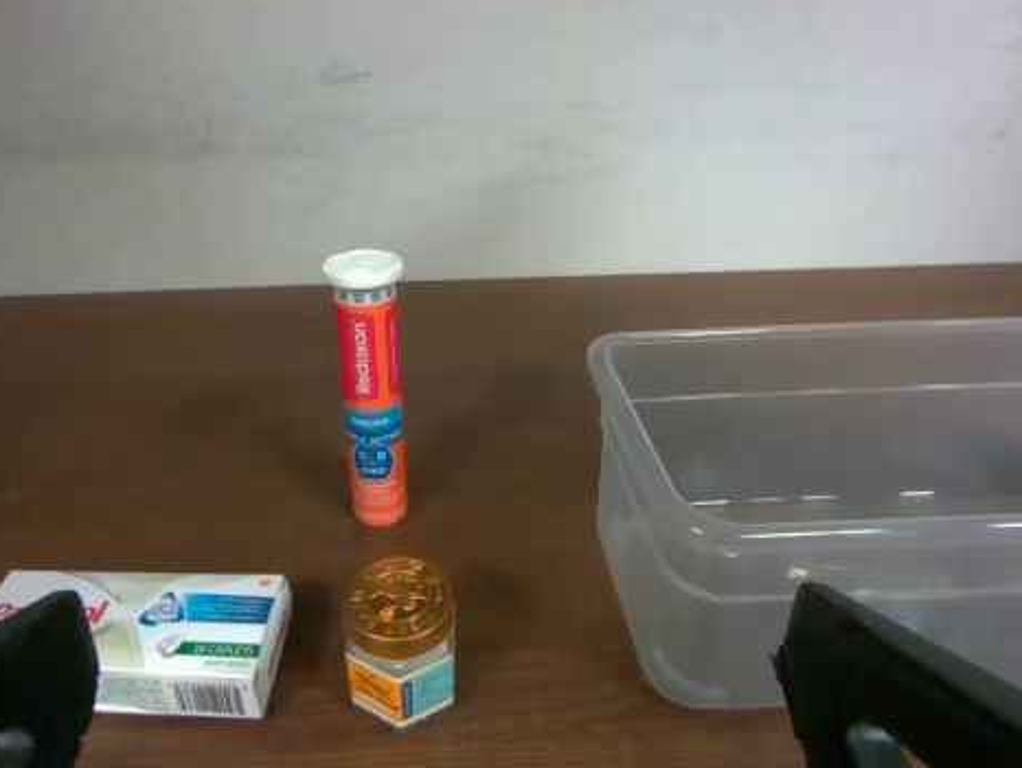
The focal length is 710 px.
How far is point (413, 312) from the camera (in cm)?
57.2
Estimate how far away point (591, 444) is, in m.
0.41
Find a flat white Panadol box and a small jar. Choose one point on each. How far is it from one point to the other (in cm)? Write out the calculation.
Flat white Panadol box: at (148, 641), depth: about 26.2 cm
Small jar: at (402, 635), depth: about 24.0 cm
Difference across the image: about 9.6 cm
Depth difference = 26.2 - 24.0 = 2.2 cm
Total distance = sqrt(difference across the image^2 + depth difference^2) = sqrt(9.6^2 + 2.2^2) = 9.8 cm
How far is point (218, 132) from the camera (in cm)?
55.7
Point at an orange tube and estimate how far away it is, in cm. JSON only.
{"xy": [369, 396], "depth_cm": 31.7}
